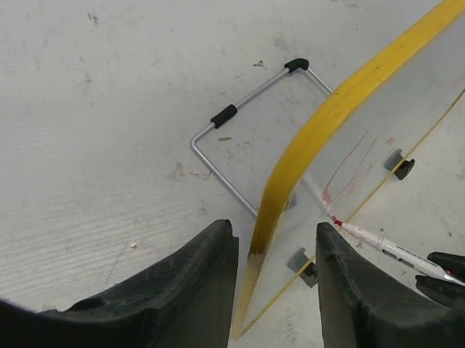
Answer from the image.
fingertips to the white marker near <428, 266>, forward component along the gripper's axis only? Reply in plain English.
Answer:
0.050 m more.
is the white marker near <428, 266> left of the jaws
Reply YES or NO.
Answer:
NO
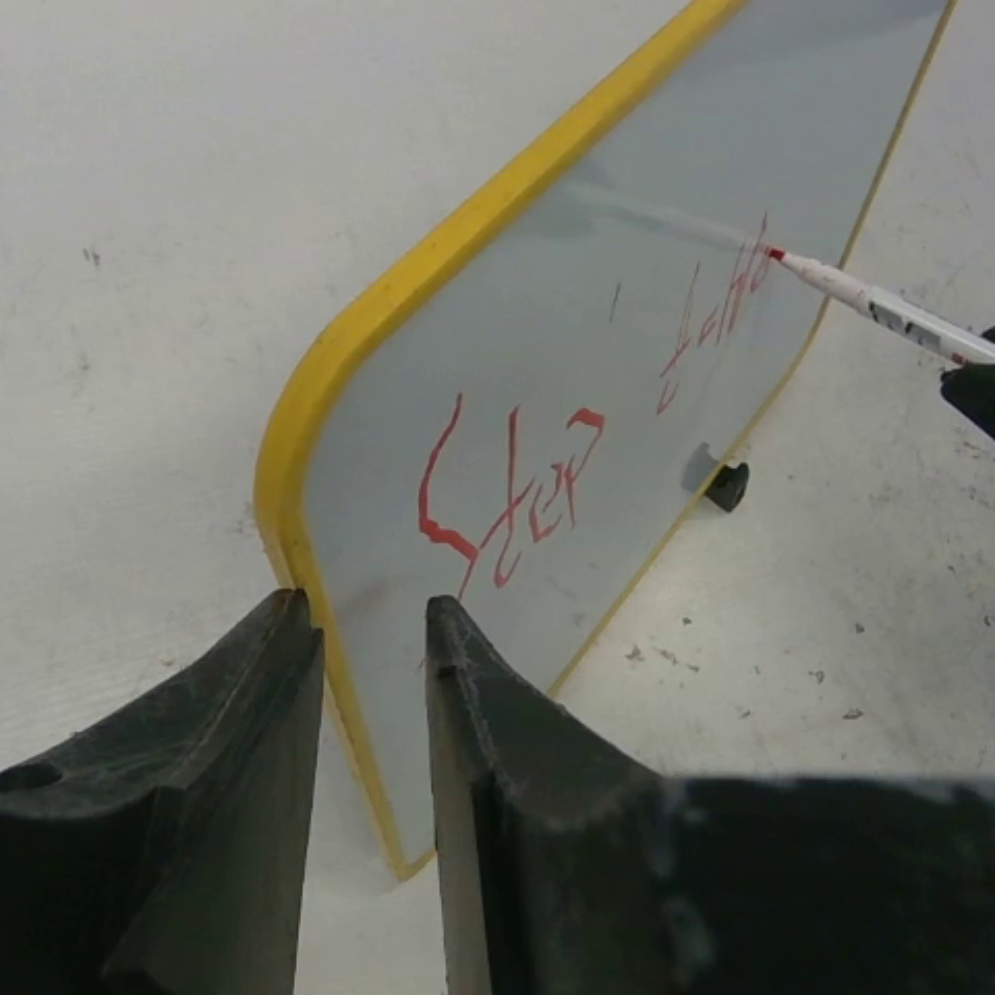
fingertips to the marker near <942, 336>, forward component along the gripper's axis only? Reply in plain English.
Answer:
0.140 m more.
is the board near <533, 388> left of the jaws
Reply YES or NO.
Answer:
NO
